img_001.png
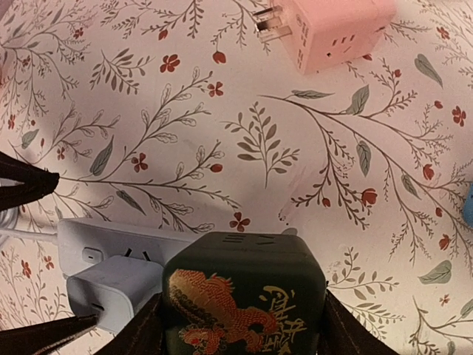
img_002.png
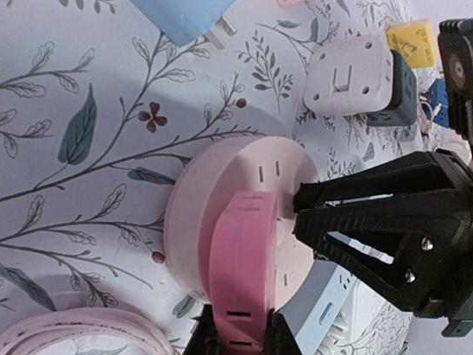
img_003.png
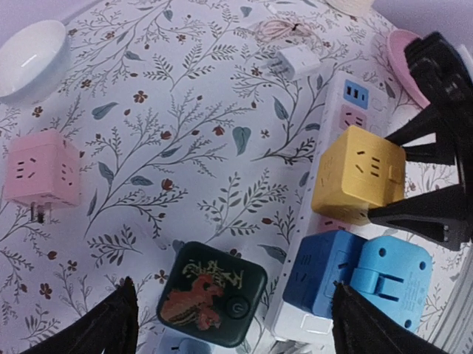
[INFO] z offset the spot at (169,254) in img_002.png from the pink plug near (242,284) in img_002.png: 61 mm
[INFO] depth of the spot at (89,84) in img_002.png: 113 mm
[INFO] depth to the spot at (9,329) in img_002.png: 91 mm
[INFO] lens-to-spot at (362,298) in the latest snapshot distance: 76 mm
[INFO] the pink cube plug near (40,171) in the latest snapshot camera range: 168 mm
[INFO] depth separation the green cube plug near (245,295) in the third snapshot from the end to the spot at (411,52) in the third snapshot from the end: 80 mm
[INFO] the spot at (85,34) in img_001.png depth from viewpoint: 194 mm
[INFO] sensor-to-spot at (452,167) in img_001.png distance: 143 mm
